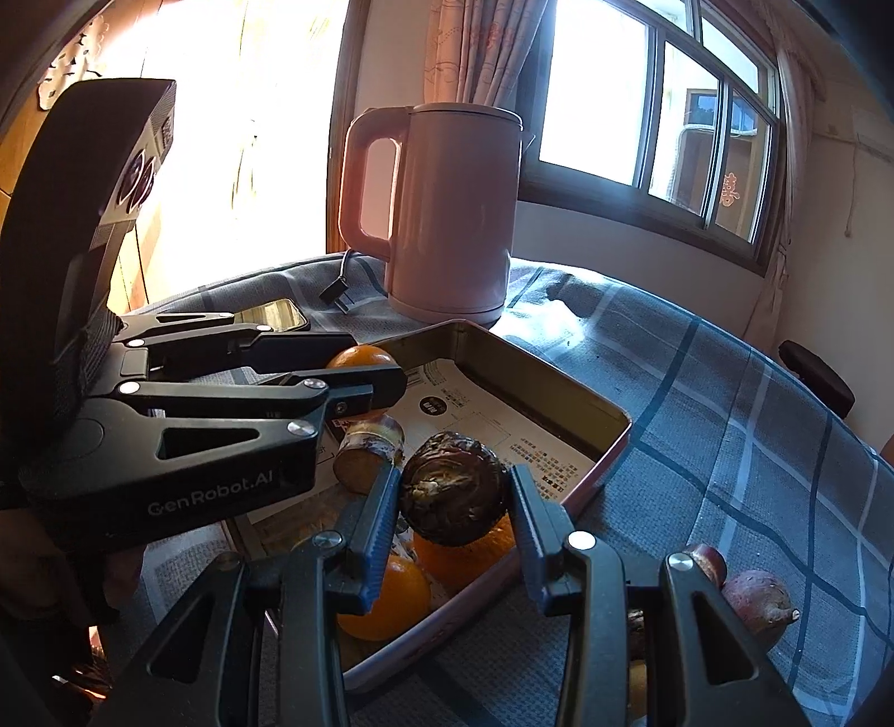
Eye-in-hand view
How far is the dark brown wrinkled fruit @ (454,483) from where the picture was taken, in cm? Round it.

10

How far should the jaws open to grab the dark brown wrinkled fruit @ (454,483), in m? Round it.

0.04

